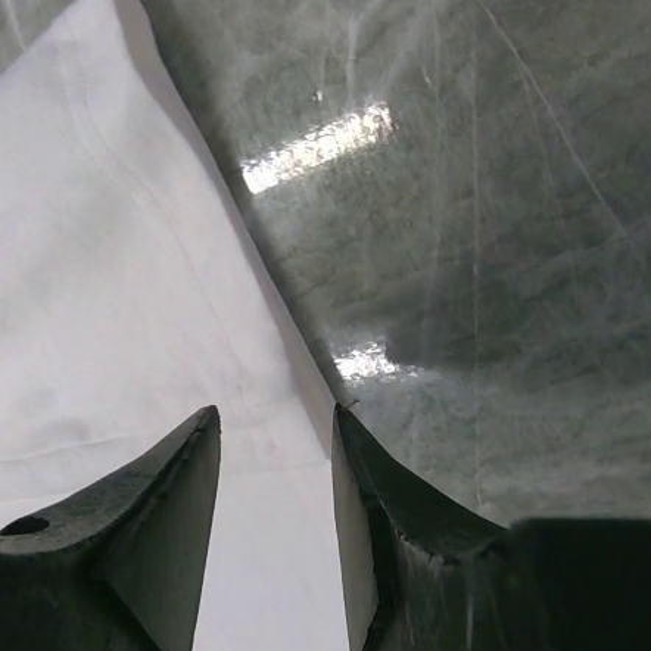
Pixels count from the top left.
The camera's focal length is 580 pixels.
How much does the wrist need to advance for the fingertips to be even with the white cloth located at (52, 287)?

About 0.061 meters along the axis.

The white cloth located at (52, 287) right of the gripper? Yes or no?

no

